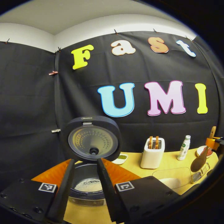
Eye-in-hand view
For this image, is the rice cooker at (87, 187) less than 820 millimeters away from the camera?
yes
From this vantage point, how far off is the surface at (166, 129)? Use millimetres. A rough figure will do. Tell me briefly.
Roughly 764 millimeters from the viewpoint.
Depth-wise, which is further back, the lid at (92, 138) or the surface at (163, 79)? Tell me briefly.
The surface at (163, 79) is more distant.
